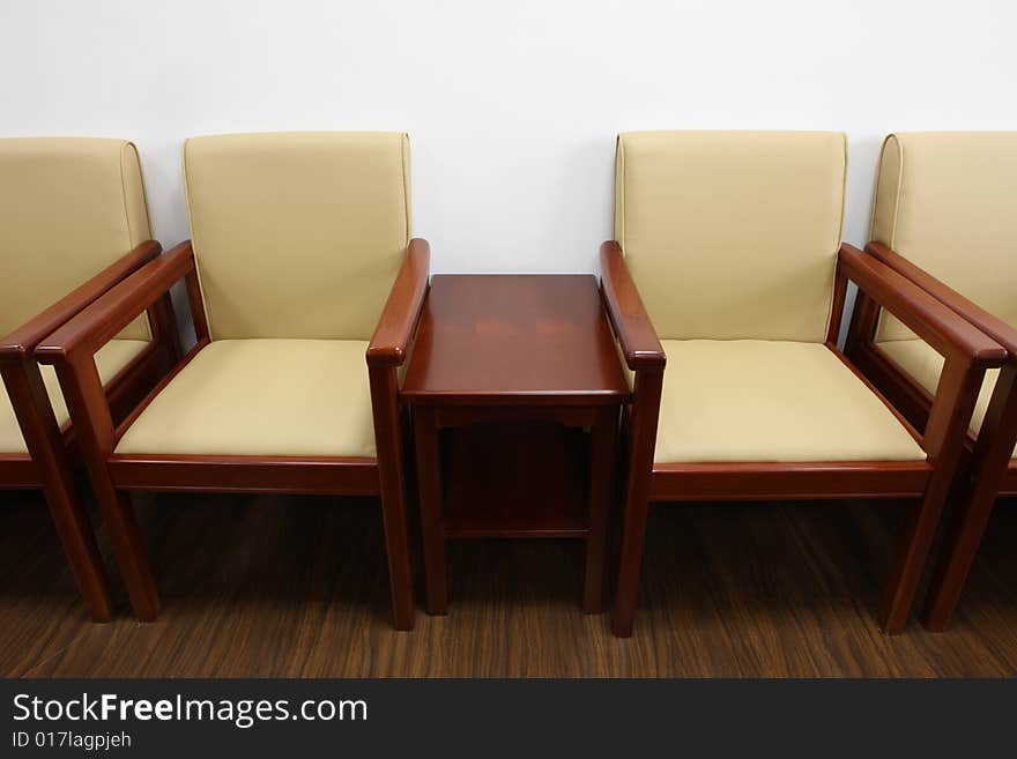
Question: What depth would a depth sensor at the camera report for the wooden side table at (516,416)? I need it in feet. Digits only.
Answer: 6.1

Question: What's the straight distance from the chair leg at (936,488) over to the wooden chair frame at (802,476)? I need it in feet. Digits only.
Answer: 0.9

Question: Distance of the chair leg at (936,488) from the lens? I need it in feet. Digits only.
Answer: 6.1

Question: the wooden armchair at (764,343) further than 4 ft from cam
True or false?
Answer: True.

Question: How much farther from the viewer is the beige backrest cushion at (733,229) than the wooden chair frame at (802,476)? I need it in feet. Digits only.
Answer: 1.1

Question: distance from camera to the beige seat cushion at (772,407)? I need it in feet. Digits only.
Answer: 6.4

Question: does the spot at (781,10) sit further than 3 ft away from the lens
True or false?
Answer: True.

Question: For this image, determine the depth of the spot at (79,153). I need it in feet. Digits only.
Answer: 7.0

